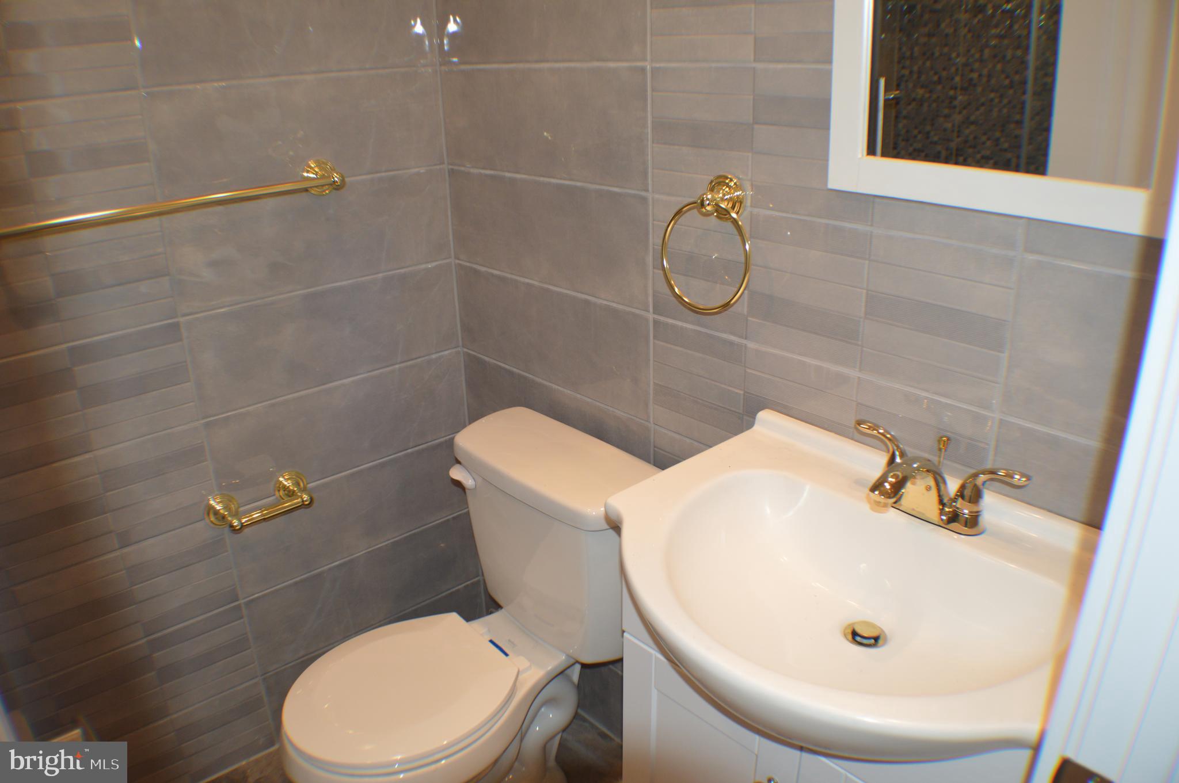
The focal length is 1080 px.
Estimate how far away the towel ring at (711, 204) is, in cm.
154.4
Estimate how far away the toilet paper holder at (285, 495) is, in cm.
199.9
